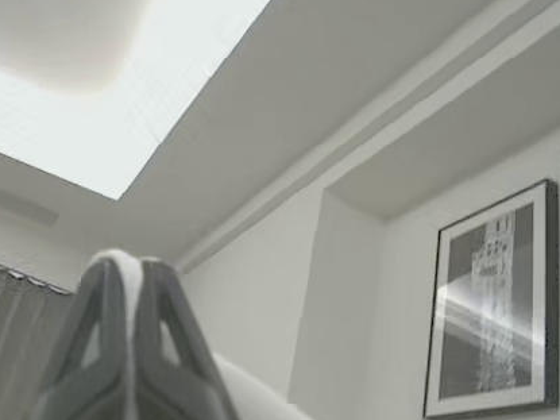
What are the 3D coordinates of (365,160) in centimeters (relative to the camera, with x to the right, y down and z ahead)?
(26.7, -16.6, 230.8)

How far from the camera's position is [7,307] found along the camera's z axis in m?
3.530

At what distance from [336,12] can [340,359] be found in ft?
3.607

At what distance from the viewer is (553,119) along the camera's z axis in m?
2.016

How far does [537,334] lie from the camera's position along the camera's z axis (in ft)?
5.632

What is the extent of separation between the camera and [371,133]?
2343 mm

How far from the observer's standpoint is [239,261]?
2.929m

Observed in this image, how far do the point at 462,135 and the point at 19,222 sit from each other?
8.387 ft

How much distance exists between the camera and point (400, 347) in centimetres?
218.3

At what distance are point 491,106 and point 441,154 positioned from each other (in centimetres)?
25.2

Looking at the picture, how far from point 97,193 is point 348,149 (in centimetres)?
139.2

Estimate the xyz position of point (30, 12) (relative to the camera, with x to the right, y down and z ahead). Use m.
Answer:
(-0.940, -0.760, 2.387)

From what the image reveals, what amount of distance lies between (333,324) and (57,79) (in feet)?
4.967

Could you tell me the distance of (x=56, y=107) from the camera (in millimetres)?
2853

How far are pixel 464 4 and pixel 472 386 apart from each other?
1053mm

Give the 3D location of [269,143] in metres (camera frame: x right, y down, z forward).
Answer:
(-0.051, -0.263, 2.671)

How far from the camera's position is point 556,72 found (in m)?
1.876

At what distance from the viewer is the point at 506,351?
1770mm
